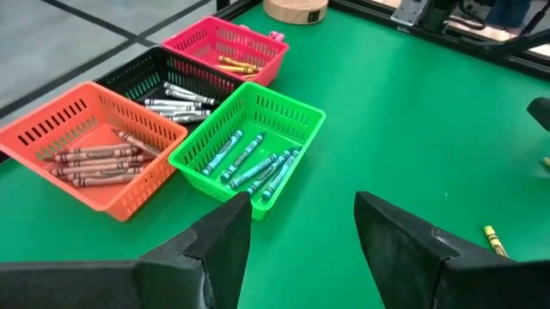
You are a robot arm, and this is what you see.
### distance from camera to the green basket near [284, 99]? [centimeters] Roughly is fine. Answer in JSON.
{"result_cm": 35}

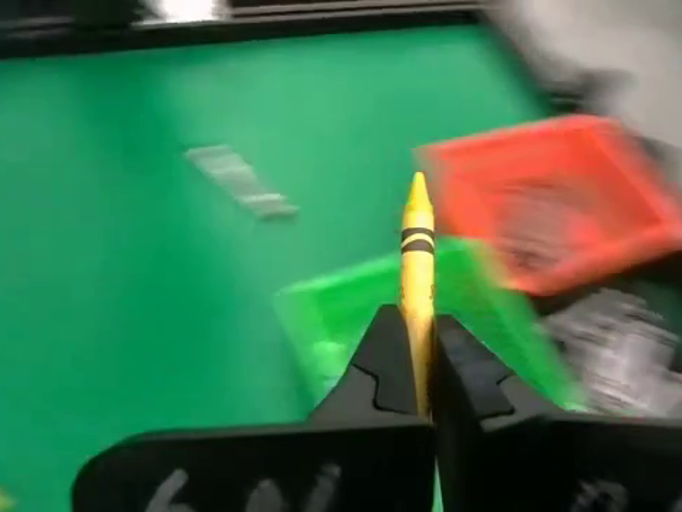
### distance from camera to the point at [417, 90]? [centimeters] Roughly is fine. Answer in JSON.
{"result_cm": 41}

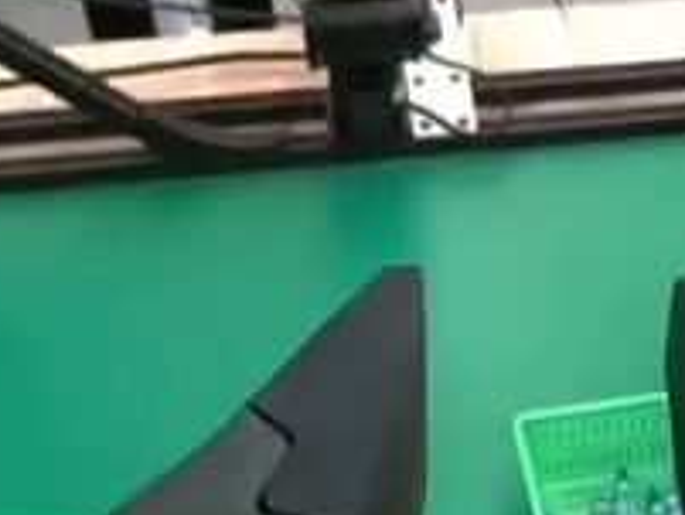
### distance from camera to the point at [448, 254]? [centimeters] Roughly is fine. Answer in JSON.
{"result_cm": 78}

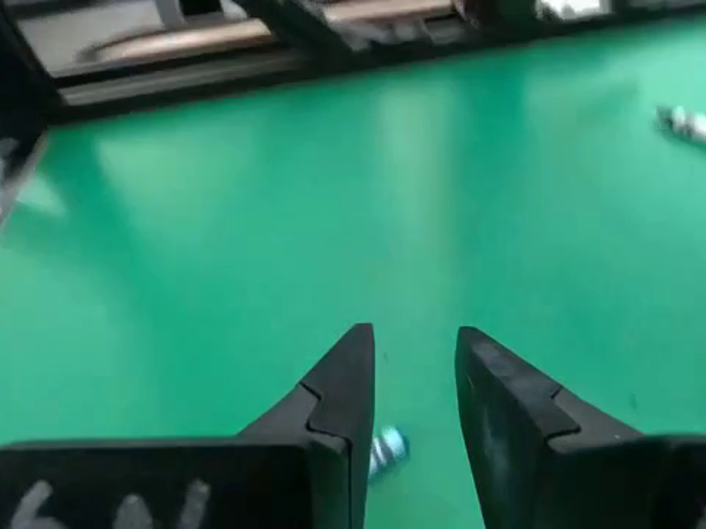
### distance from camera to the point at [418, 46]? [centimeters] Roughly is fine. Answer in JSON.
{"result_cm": 35}

